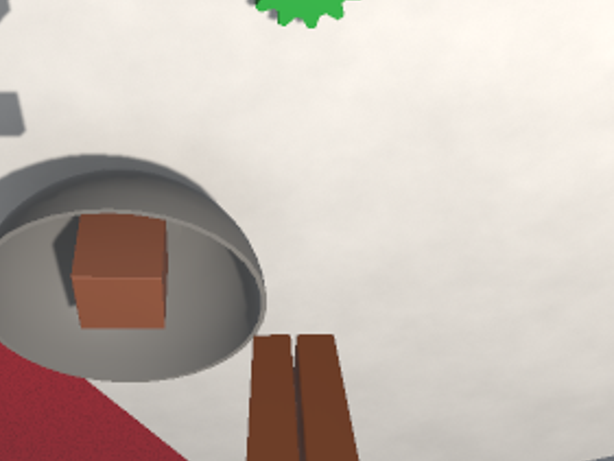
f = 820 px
Estimate the camera's range to the bowl @ x=197, y=280.
The bowl @ x=197, y=280 sits about 50.9 cm away.
Distance, the surface at x=322, y=304 to the surface at x=525, y=300?
Somewhere around 13.7 cm.
What depth would a depth sensor at the camera report for the surface at x=398, y=326?
59.2 cm, roughly.
From where this photo was taken, how far away is the block @ x=121, y=272?
Depth: 44.1 cm.
how far behind the surface at x=191, y=291, depth-wise, is the surface at x=582, y=381?
About 15.4 cm.
How far into the scene is the surface at x=525, y=300, counting from the camera?
Around 57.7 cm.
